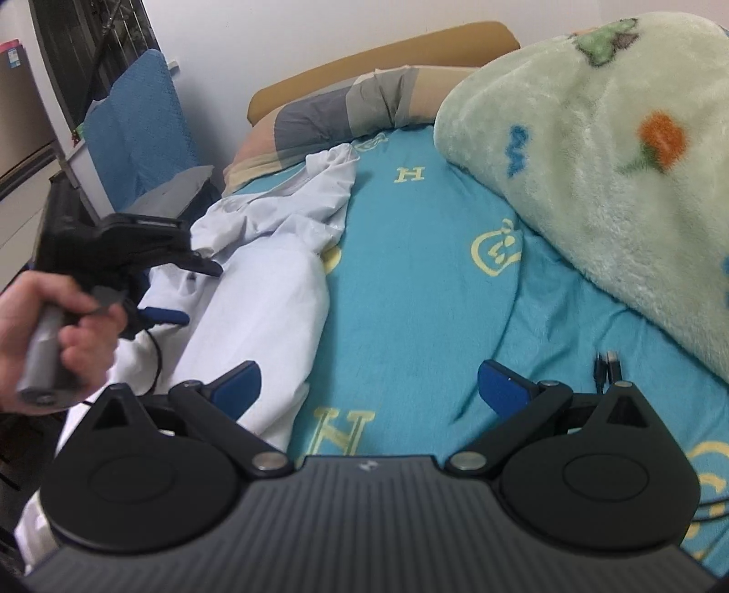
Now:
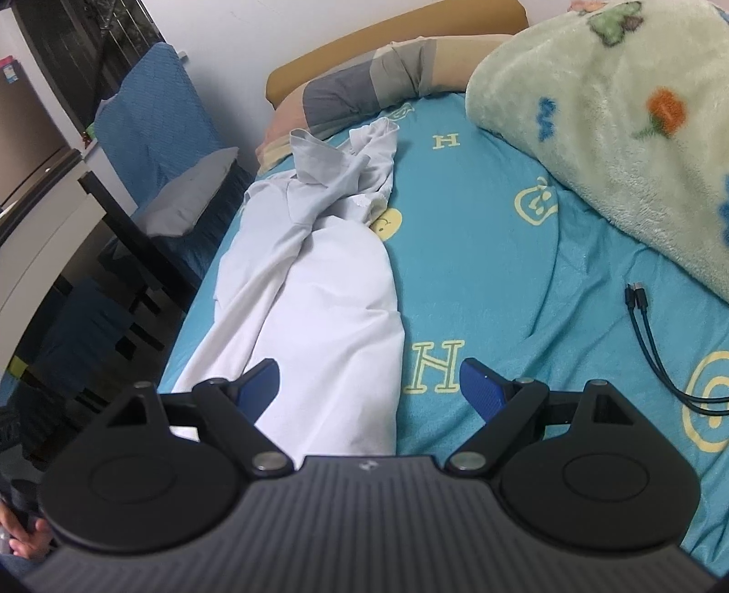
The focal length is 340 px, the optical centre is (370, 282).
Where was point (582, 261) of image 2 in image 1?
[543, 323]
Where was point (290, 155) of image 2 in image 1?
[255, 179]
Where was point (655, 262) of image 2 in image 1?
[636, 328]
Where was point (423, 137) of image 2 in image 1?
[387, 169]
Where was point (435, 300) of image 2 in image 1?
[354, 357]
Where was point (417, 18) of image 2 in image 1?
[407, 47]
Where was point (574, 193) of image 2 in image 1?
[544, 239]
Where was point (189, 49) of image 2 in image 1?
[181, 59]
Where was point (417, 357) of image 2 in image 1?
[316, 425]
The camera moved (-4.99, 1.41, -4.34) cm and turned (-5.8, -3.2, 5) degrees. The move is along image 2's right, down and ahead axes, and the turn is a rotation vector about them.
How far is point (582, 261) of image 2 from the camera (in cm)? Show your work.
Same point in image 1: (543, 323)
Lens distortion: too large to triangulate
Depth ≈ 25.5 cm
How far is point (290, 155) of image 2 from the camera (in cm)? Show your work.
Same point in image 1: (255, 179)
Lens distortion: too large to triangulate
Depth ≈ 69.3 cm
